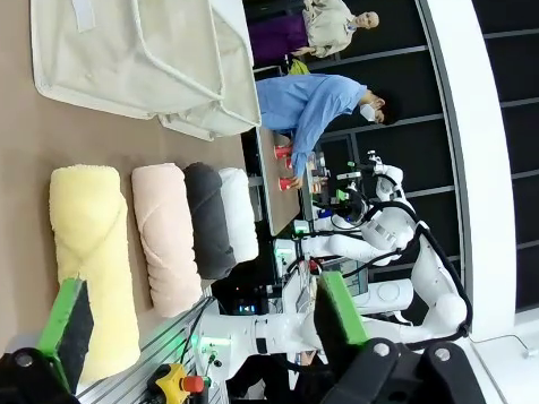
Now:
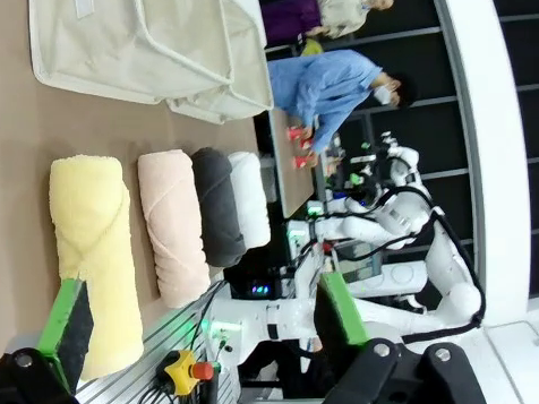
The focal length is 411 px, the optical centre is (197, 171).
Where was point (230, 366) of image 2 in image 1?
[219, 380]
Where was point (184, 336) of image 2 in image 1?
[174, 350]
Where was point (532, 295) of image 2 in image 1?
[519, 309]
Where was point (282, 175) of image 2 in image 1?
[269, 194]
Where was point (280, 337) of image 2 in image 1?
[268, 351]
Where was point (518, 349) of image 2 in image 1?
[506, 362]
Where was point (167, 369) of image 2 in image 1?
[158, 382]
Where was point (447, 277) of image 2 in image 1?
[433, 289]
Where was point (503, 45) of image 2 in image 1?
[488, 63]
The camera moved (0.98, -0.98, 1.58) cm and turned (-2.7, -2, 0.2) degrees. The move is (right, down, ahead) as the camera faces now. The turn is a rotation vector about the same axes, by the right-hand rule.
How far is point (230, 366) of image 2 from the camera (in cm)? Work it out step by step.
Match in image 1: (219, 380)
Lens distortion: too large to triangulate
Depth by eye ≈ 104.2 cm
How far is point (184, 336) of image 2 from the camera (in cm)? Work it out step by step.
Match in image 1: (174, 350)
Lens distortion: too large to triangulate
Depth by eye ≈ 92.2 cm
